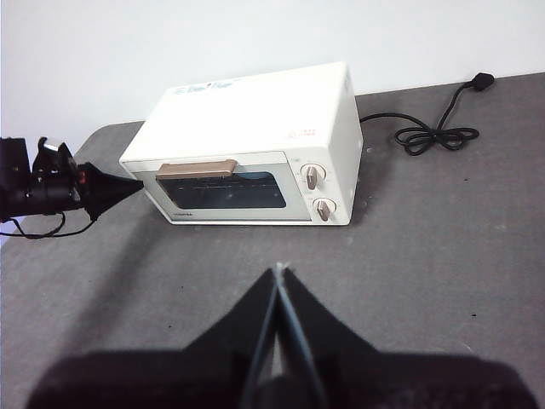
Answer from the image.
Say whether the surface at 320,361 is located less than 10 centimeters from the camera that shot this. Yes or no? Yes.
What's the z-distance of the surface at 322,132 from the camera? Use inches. Roughly 20.6 inches from the viewpoint.
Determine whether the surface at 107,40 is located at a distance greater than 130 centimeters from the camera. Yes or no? No.
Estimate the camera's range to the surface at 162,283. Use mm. The camera is 698 millimeters from the surface at 162,283.
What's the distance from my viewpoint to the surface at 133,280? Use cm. That's 72.1 centimeters.
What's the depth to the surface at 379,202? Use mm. I'd estimate 685 millimeters.
